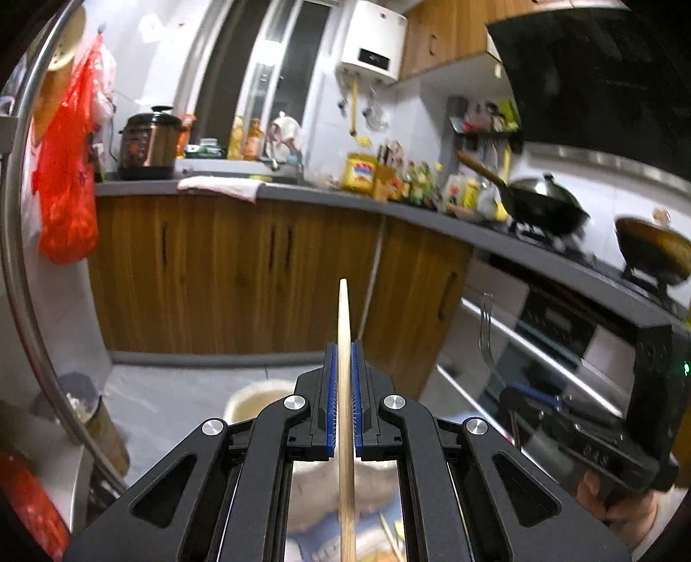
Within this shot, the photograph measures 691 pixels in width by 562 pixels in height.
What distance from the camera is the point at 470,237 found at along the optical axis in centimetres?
62.3

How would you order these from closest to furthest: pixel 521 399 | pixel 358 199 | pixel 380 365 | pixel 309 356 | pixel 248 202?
pixel 521 399 < pixel 248 202 < pixel 358 199 < pixel 380 365 < pixel 309 356

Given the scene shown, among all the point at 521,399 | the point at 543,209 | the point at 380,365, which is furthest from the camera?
the point at 380,365

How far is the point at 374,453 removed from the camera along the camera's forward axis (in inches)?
2.59

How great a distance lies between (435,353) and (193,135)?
1.629 m

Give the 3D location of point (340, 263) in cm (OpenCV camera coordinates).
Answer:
(-2.2, -9.1, 107.0)

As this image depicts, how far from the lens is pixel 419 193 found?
1.296 meters

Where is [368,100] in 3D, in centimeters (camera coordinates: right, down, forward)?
(13.2, -110.6, 131.5)

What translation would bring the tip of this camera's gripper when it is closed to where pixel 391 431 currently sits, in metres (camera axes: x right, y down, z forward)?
(0.014, 0.009, -0.060)

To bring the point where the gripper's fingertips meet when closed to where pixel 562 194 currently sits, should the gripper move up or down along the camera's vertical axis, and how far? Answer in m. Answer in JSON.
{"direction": "up", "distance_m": 0.308}

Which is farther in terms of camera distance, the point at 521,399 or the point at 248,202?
the point at 248,202

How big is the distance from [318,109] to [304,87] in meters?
0.285

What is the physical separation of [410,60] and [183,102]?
1.333 meters

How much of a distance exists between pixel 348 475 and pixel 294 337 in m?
1.086

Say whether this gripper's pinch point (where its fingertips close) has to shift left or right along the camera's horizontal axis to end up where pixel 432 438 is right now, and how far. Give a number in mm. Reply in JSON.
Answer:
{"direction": "right", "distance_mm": 24}

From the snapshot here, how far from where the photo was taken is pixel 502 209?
3.523 feet

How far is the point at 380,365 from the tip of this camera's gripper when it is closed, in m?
1.003

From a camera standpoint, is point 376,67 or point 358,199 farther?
point 376,67

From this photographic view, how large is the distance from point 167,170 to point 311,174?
2.404 ft

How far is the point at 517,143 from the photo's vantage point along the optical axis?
3.076 feet

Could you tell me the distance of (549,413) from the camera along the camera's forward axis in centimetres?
12.9

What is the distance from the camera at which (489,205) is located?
1156 millimetres

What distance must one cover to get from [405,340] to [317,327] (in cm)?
41.0

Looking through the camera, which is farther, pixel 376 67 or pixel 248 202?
pixel 376 67

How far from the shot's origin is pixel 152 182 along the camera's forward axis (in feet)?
2.171

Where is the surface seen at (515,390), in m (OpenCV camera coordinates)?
(0.129, 0.080, 0.161)

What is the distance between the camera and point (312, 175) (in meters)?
1.301
